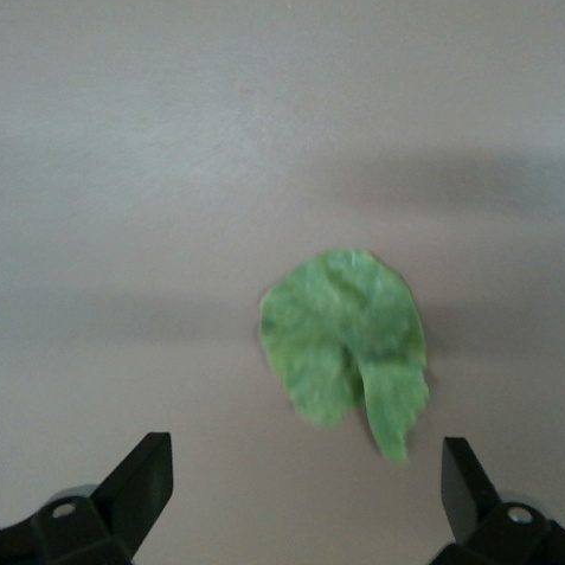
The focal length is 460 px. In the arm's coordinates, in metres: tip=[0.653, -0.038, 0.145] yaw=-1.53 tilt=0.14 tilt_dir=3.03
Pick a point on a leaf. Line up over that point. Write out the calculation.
Leaf: at (341, 336)
Spot straight below the gripper: (324, 336)
Error right in the picture ≈ 0.011 m
Error up in the picture ≈ 0.000 m
Picture right, in the arm's axes = (cos(yaw), sin(yaw)) = (cos(-1.53), sin(-1.53)) = (0.041, -0.999)
Picture up, in the arm's axes = (-sin(yaw), cos(yaw)) = (0.999, 0.041)
Move = error right · picture right + error up · picture up = 0.011 · (0.041, -0.999) + 0.000 · (0.999, 0.041) = (0.000, -0.011) m
New position = tip + move = (0.653, -0.038) + (0.000, -0.011) = (0.653, -0.049) m
Length of the move = √(0.000² + (-0.011)²) = 0.011 m
Lined up already (within 0.02 m)? 0.011 < 0.02, so yes
